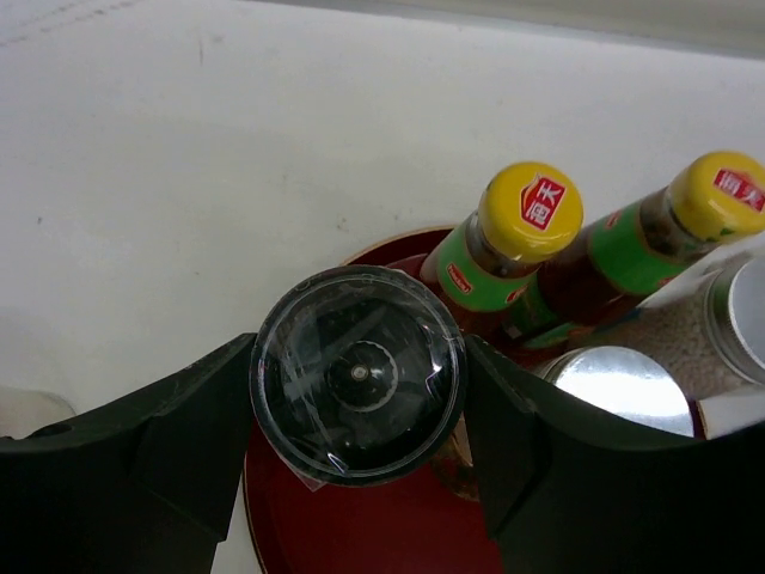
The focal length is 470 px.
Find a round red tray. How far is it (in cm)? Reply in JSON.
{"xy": [402, 526], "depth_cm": 29.6}
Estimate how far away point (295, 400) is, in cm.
13.0
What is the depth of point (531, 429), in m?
0.079
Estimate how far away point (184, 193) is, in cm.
35.1
